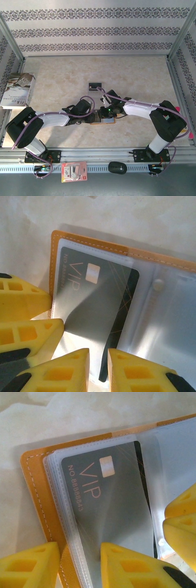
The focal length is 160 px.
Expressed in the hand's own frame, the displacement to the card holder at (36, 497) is 2.3 centimeters left, 3.0 centimeters up and 0.8 centimeters forward.
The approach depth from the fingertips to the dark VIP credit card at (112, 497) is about 1.5 centimeters.
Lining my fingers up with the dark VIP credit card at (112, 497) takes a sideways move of 2.0 centimeters right.
